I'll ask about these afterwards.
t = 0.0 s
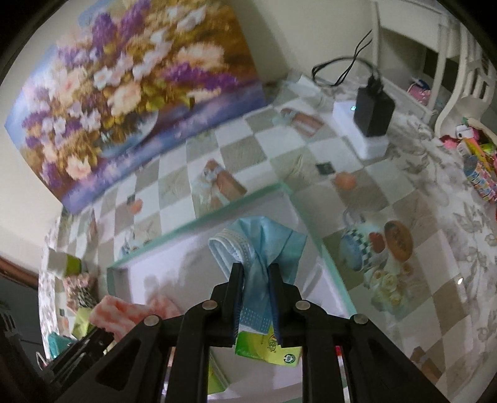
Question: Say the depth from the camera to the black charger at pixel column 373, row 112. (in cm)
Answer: 17.1 cm

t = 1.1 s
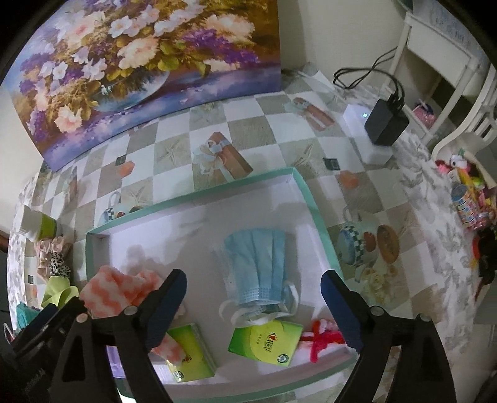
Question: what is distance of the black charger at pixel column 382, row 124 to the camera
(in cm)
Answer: 19.1 cm

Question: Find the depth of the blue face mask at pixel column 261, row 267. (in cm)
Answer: 17.0 cm

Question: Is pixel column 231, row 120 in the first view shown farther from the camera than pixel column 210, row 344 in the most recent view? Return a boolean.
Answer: true

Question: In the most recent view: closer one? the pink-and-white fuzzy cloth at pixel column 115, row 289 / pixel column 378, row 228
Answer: the pink-and-white fuzzy cloth at pixel column 115, row 289

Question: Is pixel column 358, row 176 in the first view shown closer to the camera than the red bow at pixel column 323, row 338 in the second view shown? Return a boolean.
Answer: false

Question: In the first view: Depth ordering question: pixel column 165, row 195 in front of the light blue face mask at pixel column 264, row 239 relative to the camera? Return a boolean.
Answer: false

